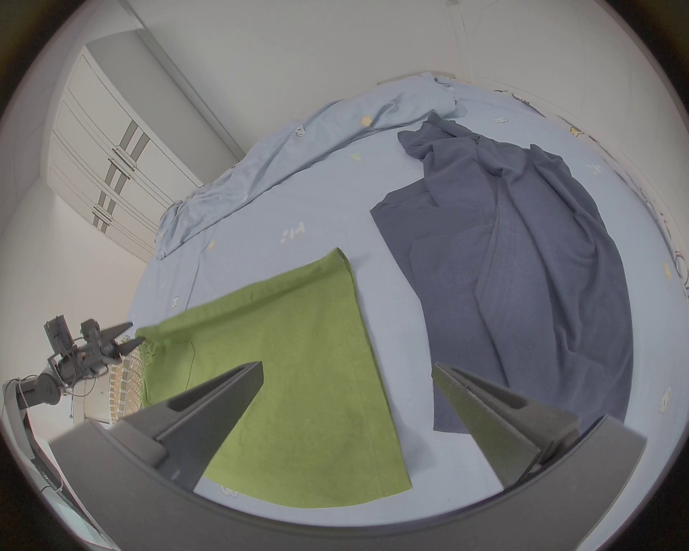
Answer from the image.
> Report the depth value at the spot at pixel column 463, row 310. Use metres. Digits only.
0.152
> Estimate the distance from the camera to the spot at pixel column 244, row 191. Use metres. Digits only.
0.471
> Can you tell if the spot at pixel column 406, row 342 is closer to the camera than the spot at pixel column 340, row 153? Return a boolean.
True
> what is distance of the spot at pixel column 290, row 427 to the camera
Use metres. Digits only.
0.151
